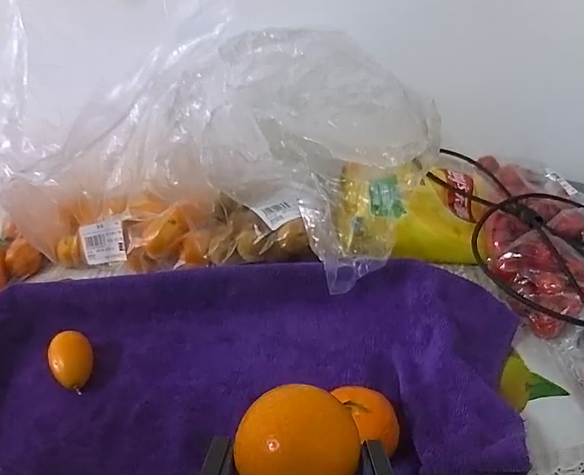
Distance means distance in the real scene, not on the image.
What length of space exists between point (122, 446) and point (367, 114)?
22.0 centimetres

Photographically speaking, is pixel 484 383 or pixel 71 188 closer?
pixel 484 383

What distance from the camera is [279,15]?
1.266 ft

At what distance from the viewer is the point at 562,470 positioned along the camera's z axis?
188 mm

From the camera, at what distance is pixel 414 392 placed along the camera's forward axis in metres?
0.23

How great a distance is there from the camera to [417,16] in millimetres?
375

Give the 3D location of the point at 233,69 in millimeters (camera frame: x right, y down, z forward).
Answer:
(-24, -70, 179)

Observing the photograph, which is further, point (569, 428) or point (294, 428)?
point (569, 428)

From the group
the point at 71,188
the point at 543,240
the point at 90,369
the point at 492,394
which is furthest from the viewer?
the point at 71,188

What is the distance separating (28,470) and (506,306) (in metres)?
0.32

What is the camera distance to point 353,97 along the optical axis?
0.642 ft

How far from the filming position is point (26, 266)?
1.326 ft

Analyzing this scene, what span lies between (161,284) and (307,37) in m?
0.21

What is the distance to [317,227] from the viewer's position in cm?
28.1

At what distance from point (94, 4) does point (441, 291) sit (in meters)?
0.31

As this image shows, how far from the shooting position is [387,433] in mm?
190

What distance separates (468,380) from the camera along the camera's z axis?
0.20m

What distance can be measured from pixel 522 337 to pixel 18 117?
0.33 meters

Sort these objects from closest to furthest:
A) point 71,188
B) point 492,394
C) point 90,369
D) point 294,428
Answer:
point 294,428 < point 492,394 < point 90,369 < point 71,188

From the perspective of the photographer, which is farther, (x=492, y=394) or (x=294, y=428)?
(x=492, y=394)

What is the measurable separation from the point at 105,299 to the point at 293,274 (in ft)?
0.47

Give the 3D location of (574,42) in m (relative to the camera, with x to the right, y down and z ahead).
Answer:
(0.271, -0.211, 0.362)

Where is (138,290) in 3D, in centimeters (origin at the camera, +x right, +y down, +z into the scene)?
(-11.1, 3.5, 31.7)
